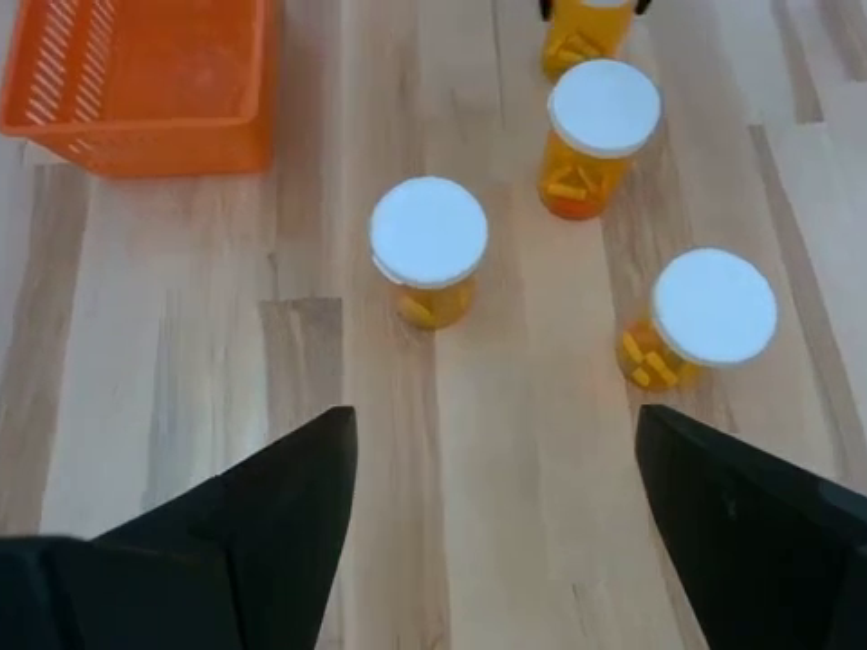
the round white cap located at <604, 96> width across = 45 millimeters
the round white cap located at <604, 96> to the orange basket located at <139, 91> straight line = 247 millimeters
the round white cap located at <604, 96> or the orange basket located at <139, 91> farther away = the orange basket
